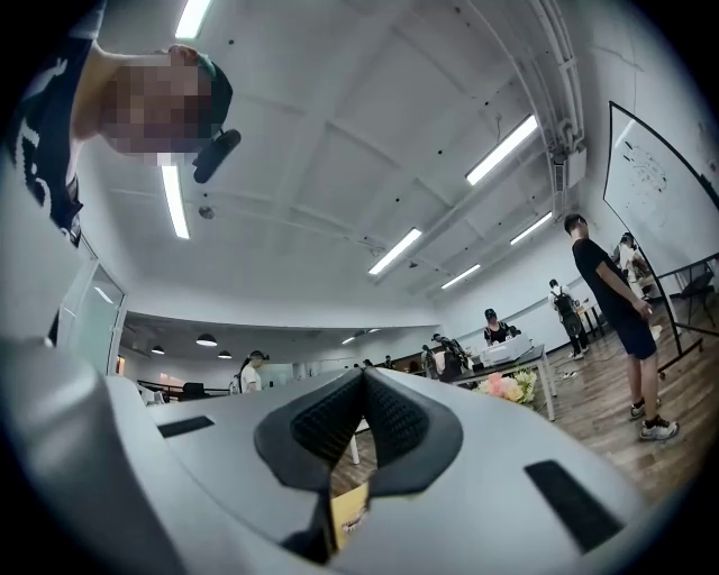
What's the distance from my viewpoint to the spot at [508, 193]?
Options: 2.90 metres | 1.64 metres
2.90 metres

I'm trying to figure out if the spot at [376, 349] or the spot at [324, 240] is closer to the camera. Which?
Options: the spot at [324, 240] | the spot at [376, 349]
the spot at [324, 240]

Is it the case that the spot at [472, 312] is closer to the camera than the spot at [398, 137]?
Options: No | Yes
No

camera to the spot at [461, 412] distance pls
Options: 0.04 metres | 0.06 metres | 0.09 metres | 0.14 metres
0.06 metres

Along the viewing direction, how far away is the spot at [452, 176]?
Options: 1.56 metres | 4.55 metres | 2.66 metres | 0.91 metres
2.66 metres

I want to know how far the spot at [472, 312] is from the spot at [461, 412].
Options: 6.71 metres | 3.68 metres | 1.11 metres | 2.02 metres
6.71 metres

